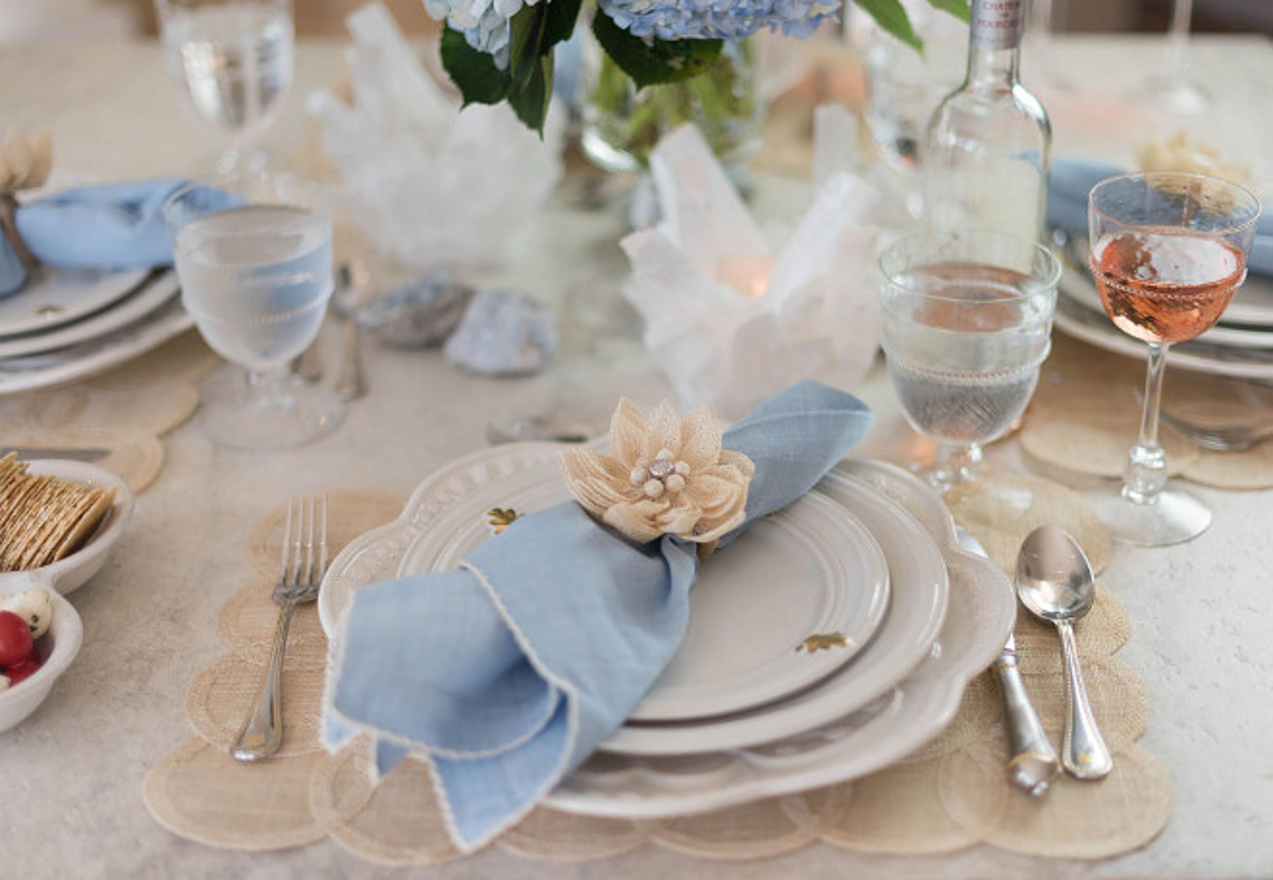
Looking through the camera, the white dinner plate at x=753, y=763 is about 0.766 m away.
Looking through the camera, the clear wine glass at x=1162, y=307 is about 0.918 m away.
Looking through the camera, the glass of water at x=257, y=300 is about 1.024 m away.
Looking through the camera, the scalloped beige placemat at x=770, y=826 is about 0.780 m away.
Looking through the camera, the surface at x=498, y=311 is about 1.139 m away.
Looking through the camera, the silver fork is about 0.907 m away.
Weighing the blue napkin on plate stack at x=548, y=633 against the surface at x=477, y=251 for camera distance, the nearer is the blue napkin on plate stack at x=548, y=633.
